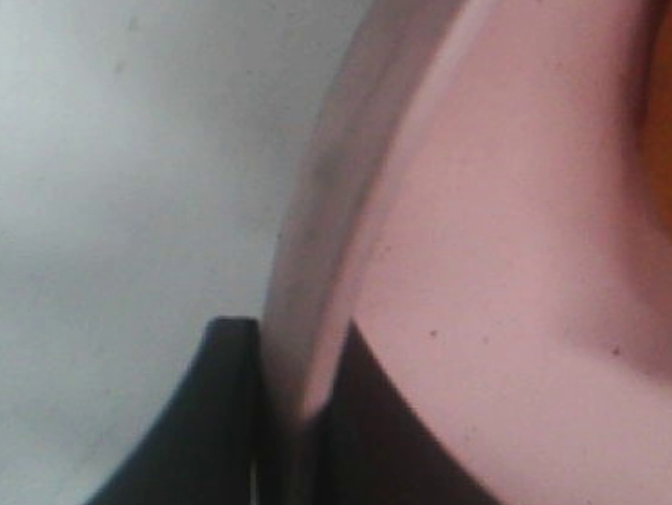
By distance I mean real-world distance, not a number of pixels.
| Distance (the spot at pixel (x=143, y=44), the spot at pixel (x=319, y=477)) | 13.1 cm |
| the spot at pixel (x=368, y=437) range from camera | 8.9 cm |
| the spot at pixel (x=251, y=271) camera depth | 24.6 cm |
| the spot at pixel (x=368, y=358) depth (from camera) | 10.6 cm |
| the spot at pixel (x=157, y=381) vs the spot at pixel (x=175, y=31) depth delta | 4.1 cm |
| line length the spot at pixel (x=368, y=437) to the spot at pixel (x=175, y=31) | 13.9 cm |
| distance camera to the spot at pixel (x=143, y=44) | 19.9 cm |
